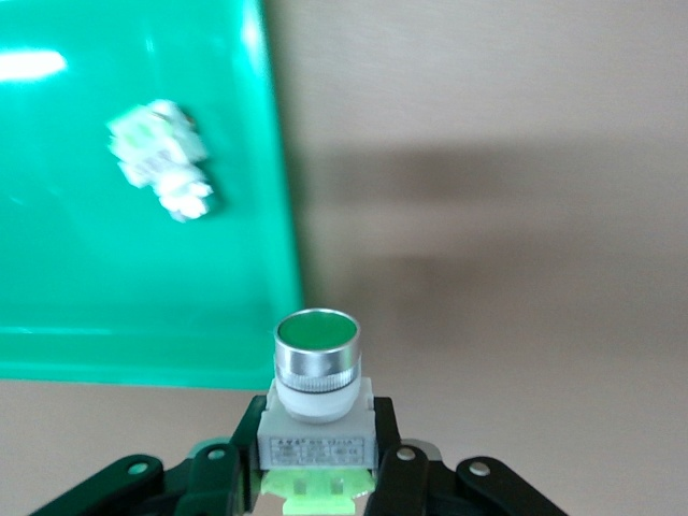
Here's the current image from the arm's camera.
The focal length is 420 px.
The depth of the tray floor @ (96, 289) is 30.1 centimeters.
Weighing pixel (667, 409) against pixel (212, 390) for camera distance, the nearer is pixel (667, 409).
Between pixel (39, 113) and pixel (614, 20), the one that comes first in depth is pixel (614, 20).
Relative to the camera, pixel (316, 218) sits at a depth of 25.5 centimeters.
Along the camera's viewing axis, pixel (470, 249) is 24.7 centimeters out.
Pixel (357, 161) has a depth from the camera of 23.8 centimeters.
Between the tray floor @ (96, 289) and pixel (470, 249), the distance is 26.3 centimeters.
